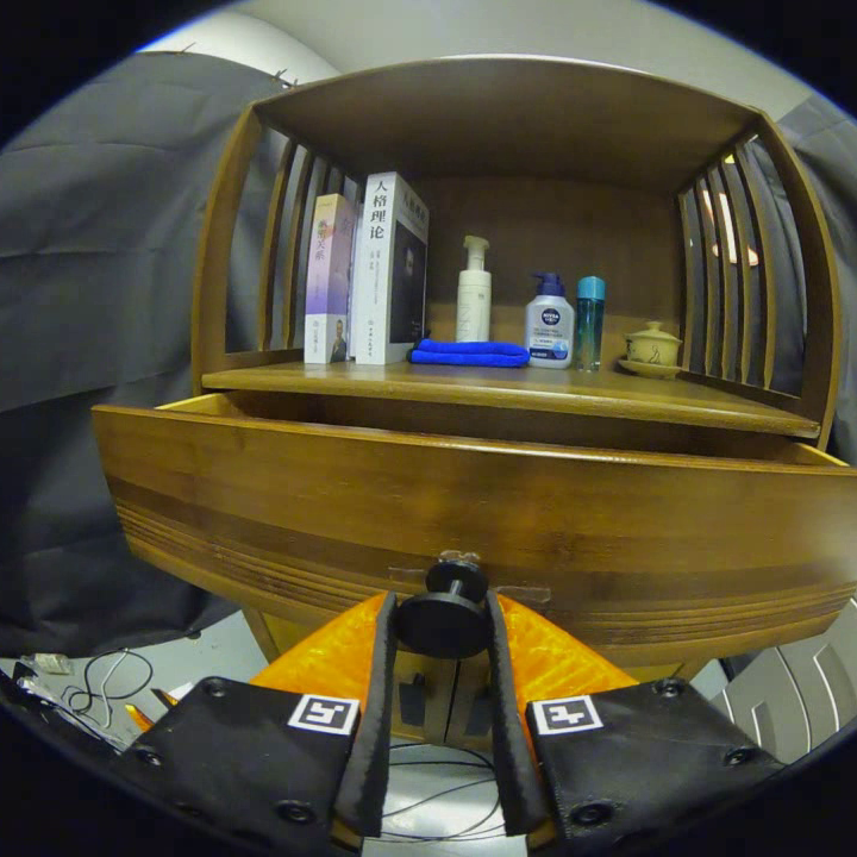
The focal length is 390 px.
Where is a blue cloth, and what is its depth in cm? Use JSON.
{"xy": [506, 355], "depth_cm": 44.8}
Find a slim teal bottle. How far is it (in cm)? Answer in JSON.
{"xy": [590, 287], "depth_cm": 45.2}
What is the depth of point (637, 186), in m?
0.452
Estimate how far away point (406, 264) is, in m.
0.449
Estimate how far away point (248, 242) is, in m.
0.783
